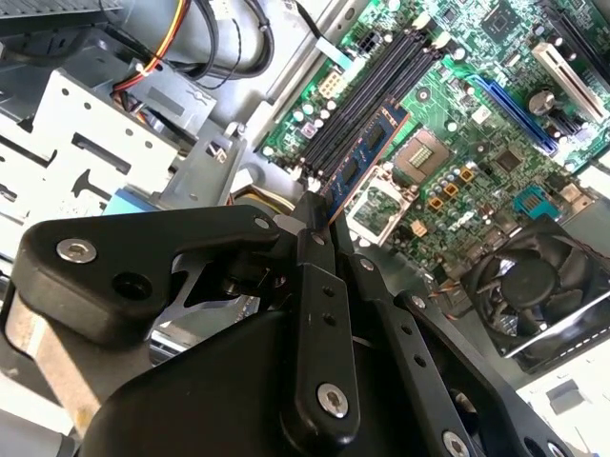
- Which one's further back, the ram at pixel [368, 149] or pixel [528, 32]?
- Pixel [528, 32].
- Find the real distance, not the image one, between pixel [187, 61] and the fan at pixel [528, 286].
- Estimated: 32.4 centimetres.
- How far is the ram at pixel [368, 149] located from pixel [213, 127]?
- ~21.7 centimetres
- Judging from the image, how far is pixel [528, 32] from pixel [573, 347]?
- Estimated: 23.5 centimetres.
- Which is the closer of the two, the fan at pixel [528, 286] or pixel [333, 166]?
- The fan at pixel [528, 286] sits closer.
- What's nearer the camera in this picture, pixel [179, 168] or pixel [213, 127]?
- It looks like pixel [179, 168] is nearer.
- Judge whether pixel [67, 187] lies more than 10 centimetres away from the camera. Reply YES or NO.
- YES
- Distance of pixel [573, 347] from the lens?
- 26.1 centimetres from the camera.
